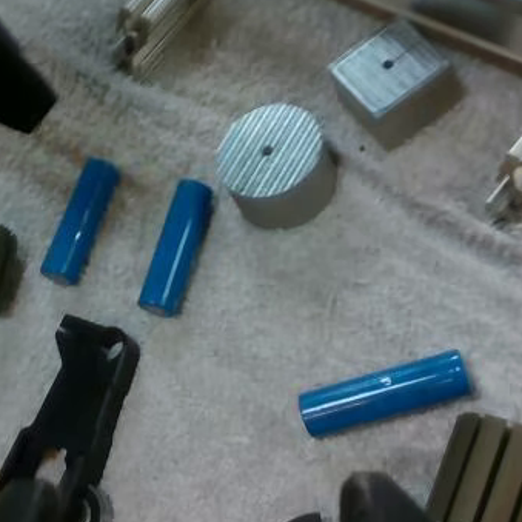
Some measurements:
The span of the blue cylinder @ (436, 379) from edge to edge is 2 cm.
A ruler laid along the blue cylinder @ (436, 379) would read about 6 cm.
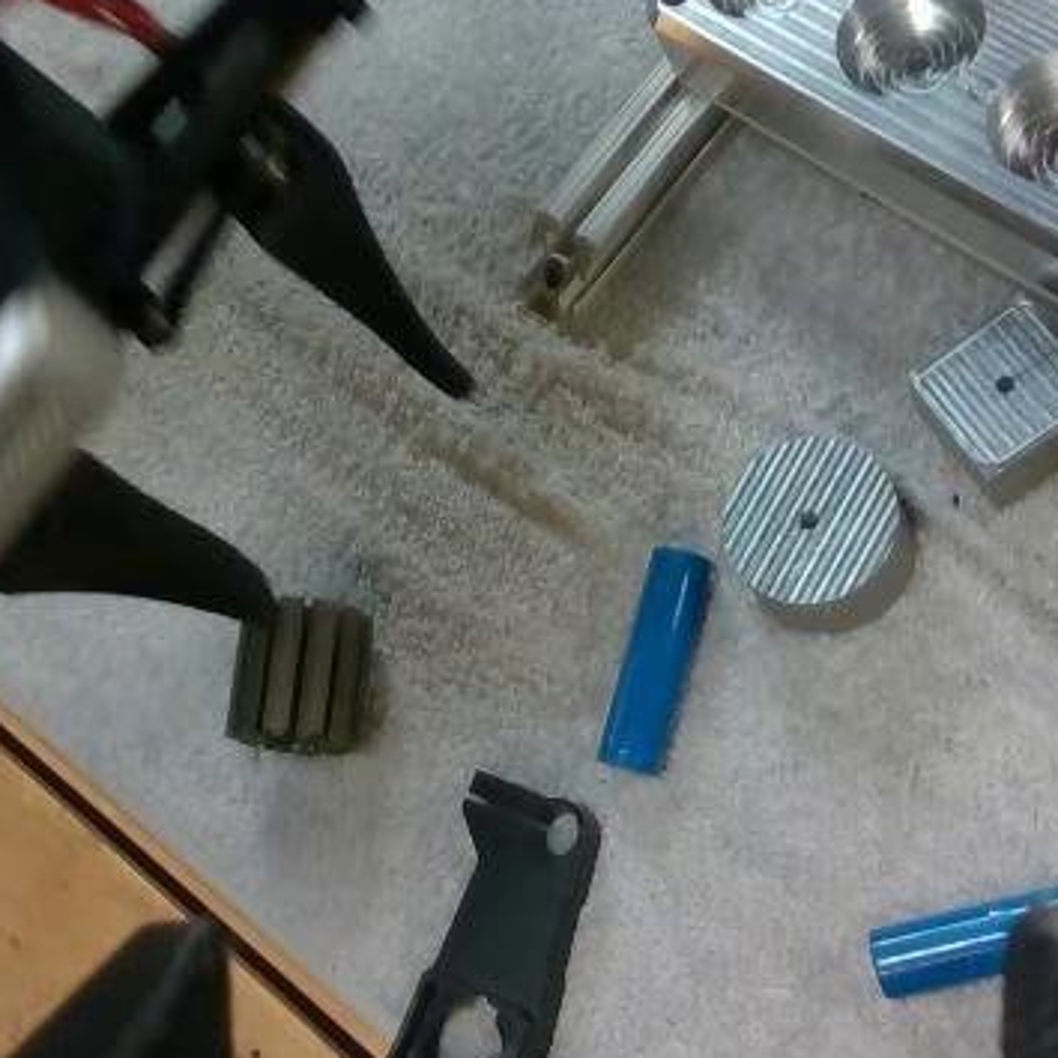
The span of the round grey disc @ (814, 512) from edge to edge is 5 cm.
